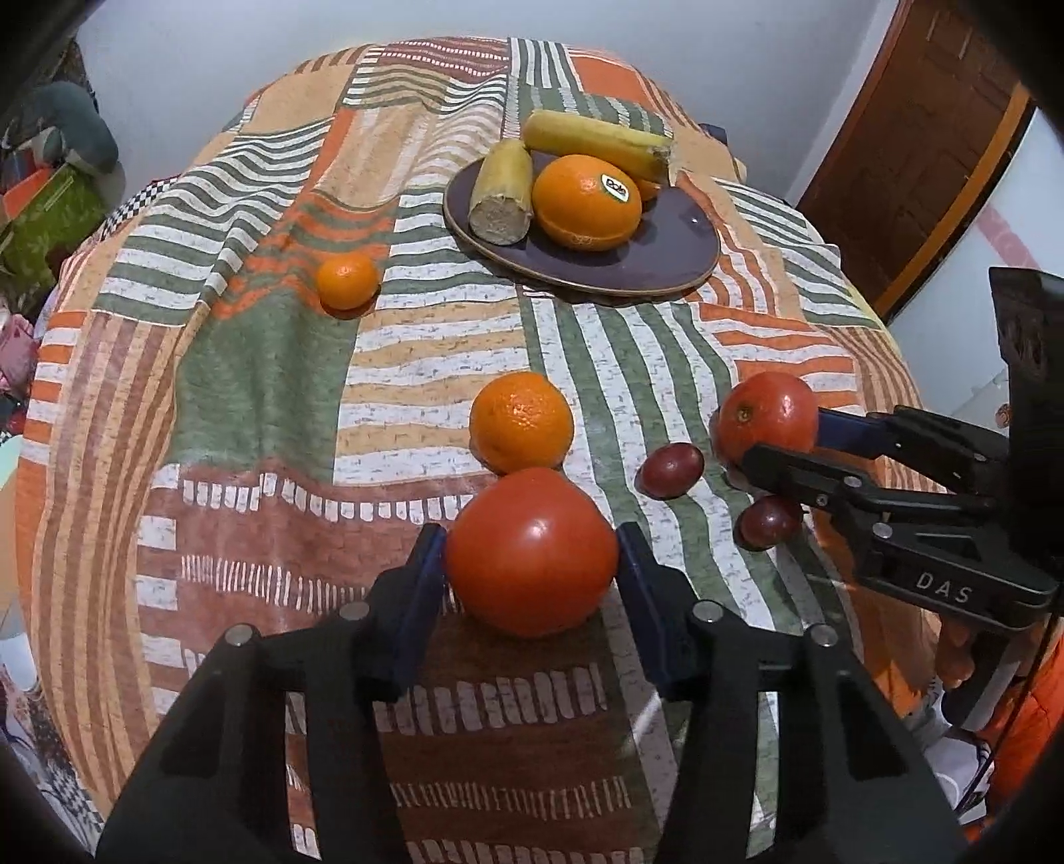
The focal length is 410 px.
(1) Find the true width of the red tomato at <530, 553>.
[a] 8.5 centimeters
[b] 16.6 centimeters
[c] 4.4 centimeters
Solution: c
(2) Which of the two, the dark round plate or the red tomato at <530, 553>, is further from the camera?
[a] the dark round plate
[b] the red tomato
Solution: a
